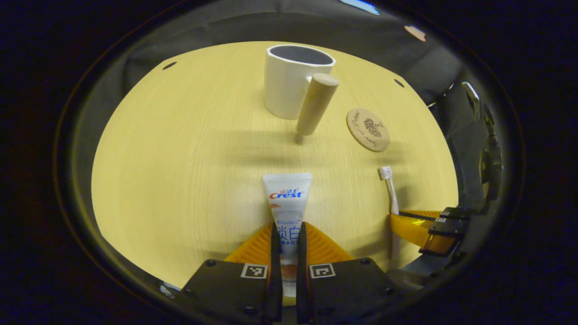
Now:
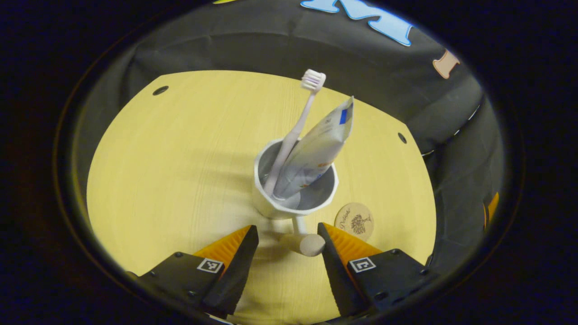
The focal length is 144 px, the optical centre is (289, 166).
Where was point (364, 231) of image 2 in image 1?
[380, 135]
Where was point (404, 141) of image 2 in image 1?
[402, 86]
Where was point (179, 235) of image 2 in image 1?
[190, 143]
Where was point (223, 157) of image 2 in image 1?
[238, 82]
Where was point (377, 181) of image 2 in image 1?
[381, 104]
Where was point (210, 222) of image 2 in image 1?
[225, 123]
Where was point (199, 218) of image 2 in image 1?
[214, 123]
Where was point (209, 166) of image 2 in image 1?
[226, 89]
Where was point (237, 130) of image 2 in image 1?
[247, 69]
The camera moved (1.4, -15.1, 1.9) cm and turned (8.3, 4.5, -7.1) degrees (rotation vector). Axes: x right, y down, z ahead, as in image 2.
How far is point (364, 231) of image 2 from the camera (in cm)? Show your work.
In image 1: (380, 135)
Lens distortion: too large to triangulate
Depth by eye ~ 23.5 cm
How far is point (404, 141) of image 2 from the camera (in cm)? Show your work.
In image 1: (402, 86)
Lens distortion: too large to triangulate
Depth by eye ~ 46.4 cm
